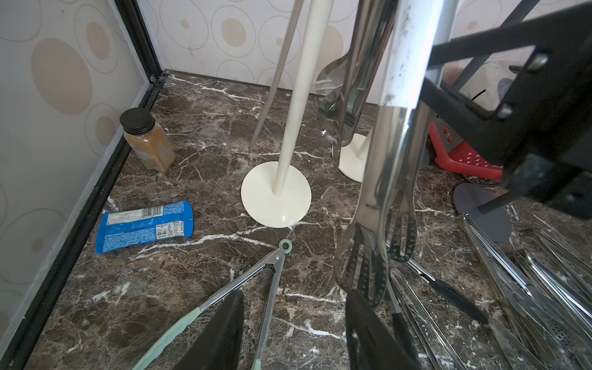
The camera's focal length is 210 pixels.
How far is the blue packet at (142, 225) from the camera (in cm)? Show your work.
Actual size ≈ 5.3 cm
Opposite edges: (139, 209), (146, 243)
Size in the image = √((146 - 139)² + (243 - 209)²) = 35 px
Depth = focal length · actual size / size in the image = 210 · 5.3 / 35 = 31.8 cm
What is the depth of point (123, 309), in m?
0.284
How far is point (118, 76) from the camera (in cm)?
45.5
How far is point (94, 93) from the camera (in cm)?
39.7
